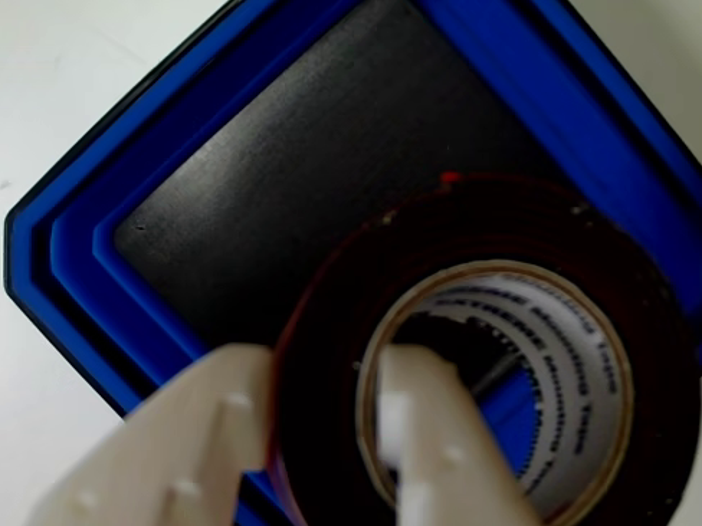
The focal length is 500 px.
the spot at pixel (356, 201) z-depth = 0.218 m
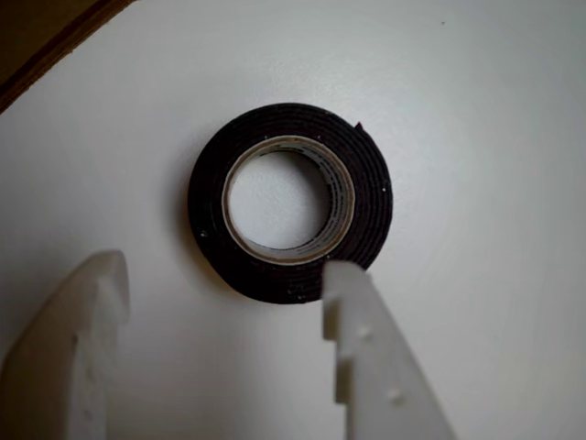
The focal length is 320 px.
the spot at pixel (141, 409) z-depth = 0.172 m
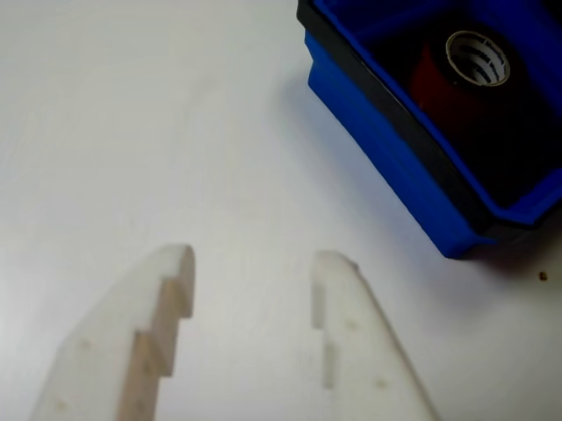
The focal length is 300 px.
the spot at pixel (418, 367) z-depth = 0.245 m
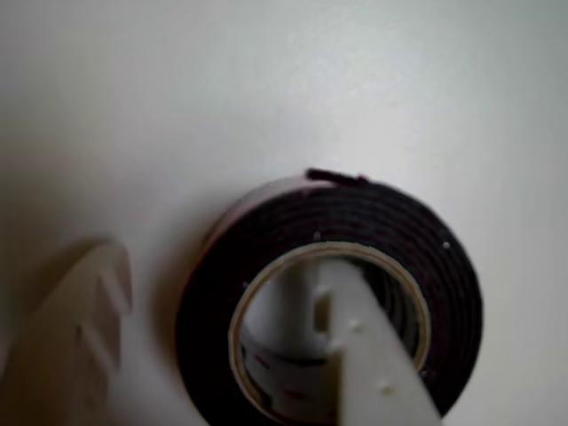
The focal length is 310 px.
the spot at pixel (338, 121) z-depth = 0.127 m
